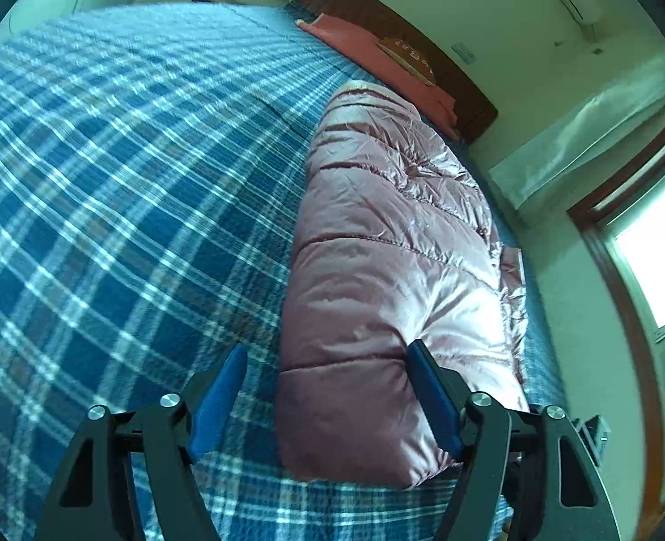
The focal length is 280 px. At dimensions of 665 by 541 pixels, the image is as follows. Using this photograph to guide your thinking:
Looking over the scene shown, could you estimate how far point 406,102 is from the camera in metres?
0.27

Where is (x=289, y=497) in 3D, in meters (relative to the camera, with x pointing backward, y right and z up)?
(-0.110, -0.022, -0.121)

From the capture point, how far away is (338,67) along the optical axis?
690 millimetres

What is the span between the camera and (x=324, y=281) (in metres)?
0.13

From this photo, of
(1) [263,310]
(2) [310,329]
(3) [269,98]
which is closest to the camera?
(2) [310,329]

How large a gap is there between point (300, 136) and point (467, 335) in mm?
272

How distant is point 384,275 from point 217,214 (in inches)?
4.64

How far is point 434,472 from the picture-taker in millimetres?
92

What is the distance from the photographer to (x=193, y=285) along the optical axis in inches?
5.57

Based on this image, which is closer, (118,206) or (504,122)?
(118,206)

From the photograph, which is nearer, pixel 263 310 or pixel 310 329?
pixel 310 329

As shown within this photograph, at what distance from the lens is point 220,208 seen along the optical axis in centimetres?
17.8

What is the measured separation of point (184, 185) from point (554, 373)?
1025 mm

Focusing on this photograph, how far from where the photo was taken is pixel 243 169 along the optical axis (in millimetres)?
210

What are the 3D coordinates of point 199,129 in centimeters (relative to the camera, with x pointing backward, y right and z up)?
(-20.0, -11.6, 12.4)

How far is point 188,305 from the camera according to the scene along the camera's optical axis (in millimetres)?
135

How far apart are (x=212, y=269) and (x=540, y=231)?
1.35 meters

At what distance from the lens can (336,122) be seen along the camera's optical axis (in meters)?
0.22

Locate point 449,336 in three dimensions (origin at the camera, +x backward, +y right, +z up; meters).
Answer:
(-0.139, 0.064, -0.036)

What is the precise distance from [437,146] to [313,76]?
15.07 inches

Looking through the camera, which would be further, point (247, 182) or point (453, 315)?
point (247, 182)

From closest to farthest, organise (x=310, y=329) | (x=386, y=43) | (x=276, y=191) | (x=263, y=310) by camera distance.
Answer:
(x=310, y=329) → (x=263, y=310) → (x=276, y=191) → (x=386, y=43)

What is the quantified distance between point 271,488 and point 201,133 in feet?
0.86
